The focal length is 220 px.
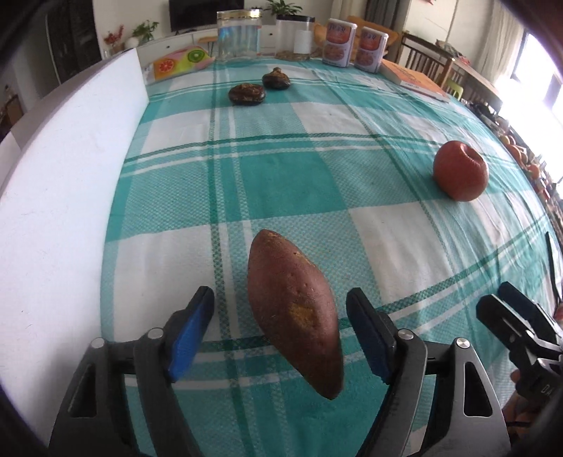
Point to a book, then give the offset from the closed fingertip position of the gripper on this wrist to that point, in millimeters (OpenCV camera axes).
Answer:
(415,78), offset (360, -439, 244)

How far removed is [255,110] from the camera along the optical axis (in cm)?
22.7

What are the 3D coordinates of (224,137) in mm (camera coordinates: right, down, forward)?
(-53, -94, 196)

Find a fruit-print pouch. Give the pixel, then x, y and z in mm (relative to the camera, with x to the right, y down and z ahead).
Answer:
[179, 62], at (-188, -323, 284)

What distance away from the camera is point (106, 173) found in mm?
139

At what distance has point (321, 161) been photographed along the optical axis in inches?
7.26

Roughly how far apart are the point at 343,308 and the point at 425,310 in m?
0.064

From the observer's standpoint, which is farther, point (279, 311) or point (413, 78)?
point (413, 78)

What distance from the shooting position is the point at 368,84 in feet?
1.072

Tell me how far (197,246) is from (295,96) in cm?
24.2

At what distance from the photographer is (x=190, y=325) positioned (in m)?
0.079

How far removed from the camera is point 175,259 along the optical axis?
130mm

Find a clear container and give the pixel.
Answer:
(295, 37)

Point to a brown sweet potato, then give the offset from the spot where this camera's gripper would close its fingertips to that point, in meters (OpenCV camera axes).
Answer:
(293, 309), offset (0.007, -0.003, -0.044)

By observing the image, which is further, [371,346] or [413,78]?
[413,78]

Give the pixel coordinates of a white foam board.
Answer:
[62, 197]

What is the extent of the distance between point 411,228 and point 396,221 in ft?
0.050

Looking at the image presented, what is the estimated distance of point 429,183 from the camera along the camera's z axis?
0.187 meters

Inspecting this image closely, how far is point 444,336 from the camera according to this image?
0.108 m

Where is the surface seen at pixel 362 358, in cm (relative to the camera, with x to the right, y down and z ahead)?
(4.9, 7.4, 10.6)

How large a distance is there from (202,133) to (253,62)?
0.932ft

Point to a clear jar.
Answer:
(240,35)

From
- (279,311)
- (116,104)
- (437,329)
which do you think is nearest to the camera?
(279,311)
